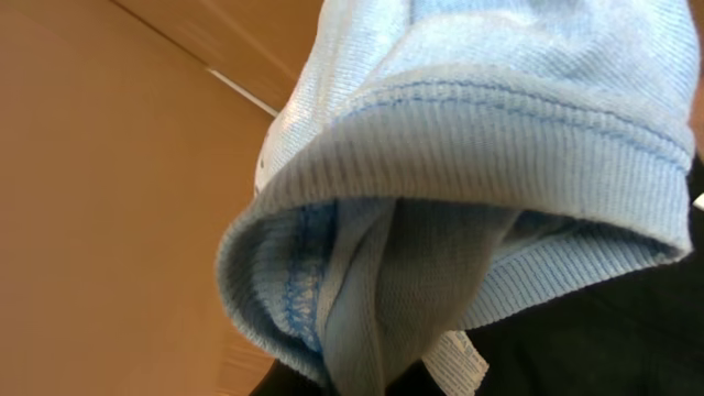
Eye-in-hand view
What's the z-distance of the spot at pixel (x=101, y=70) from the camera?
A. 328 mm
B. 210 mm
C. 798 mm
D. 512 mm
A
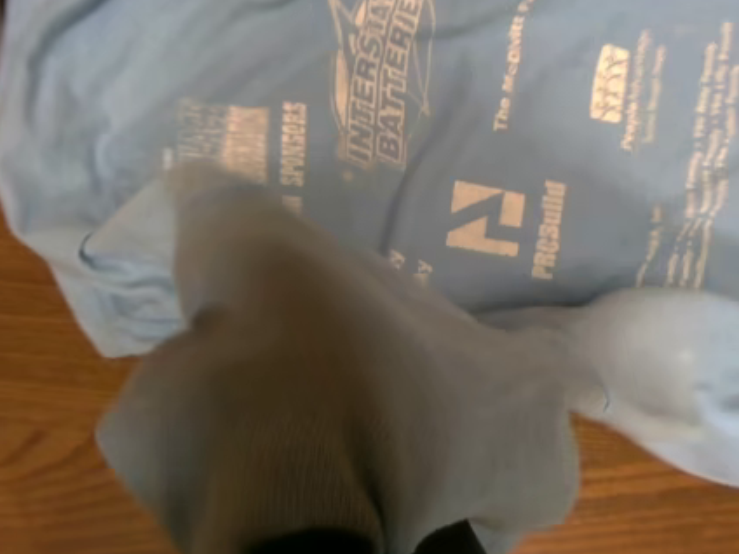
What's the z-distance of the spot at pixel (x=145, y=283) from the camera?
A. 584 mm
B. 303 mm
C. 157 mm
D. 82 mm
B
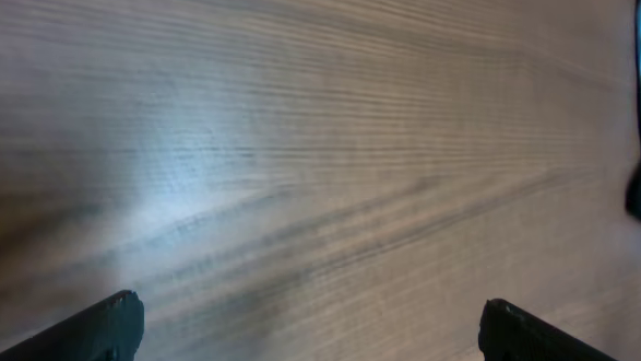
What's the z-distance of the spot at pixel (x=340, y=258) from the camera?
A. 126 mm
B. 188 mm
B
